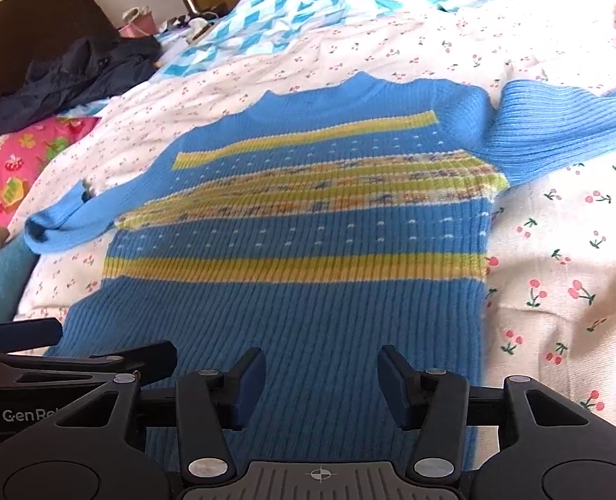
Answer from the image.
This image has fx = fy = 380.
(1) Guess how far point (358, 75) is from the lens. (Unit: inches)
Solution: 15.3 inches
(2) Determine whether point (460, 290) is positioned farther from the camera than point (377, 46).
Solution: nope
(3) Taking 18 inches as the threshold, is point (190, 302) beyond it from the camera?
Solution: nope
